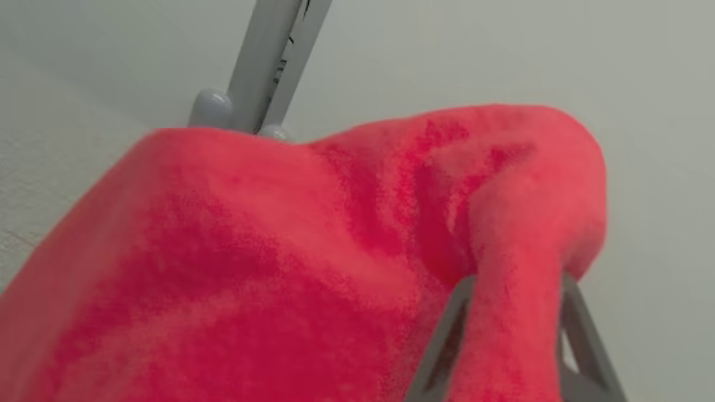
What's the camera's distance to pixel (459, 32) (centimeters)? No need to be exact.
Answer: 59
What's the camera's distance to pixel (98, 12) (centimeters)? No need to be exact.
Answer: 71
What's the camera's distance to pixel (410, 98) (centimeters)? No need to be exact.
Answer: 63
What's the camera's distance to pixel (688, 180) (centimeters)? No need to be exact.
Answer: 56
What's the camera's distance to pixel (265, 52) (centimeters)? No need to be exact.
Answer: 67
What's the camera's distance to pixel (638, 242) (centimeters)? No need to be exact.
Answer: 60
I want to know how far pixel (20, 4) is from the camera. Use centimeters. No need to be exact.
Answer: 73
